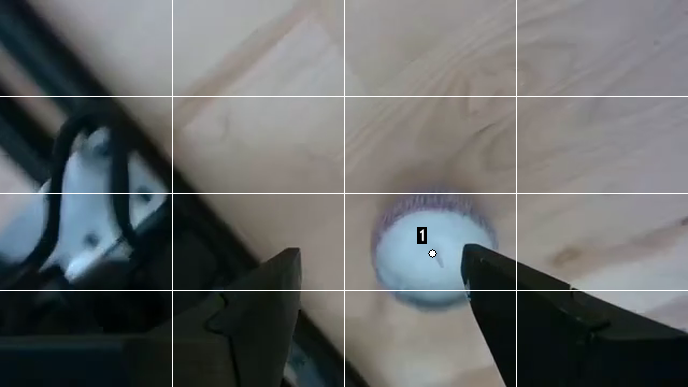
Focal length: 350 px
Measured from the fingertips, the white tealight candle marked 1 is 69 mm away.
